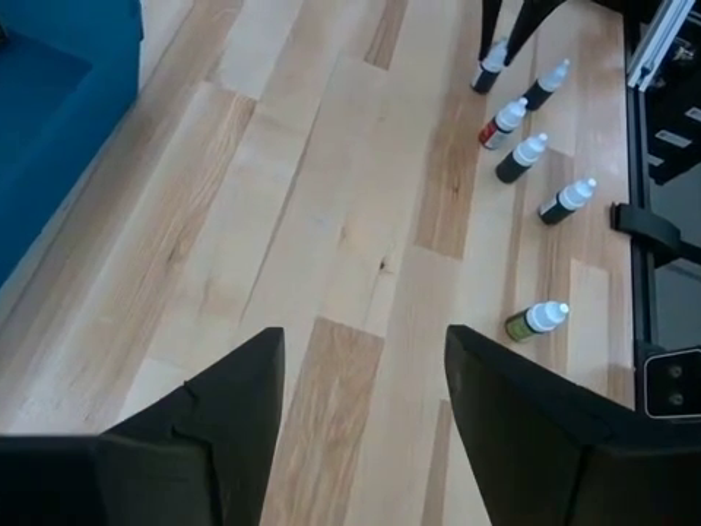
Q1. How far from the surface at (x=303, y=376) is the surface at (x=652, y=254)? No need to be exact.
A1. About 31 centimetres.

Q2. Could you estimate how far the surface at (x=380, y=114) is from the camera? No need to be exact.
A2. About 38 centimetres.

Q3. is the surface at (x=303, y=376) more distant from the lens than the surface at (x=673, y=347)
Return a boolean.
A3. False

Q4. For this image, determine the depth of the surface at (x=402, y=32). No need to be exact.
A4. About 43 centimetres.

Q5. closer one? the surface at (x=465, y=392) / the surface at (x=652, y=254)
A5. The surface at (x=465, y=392).

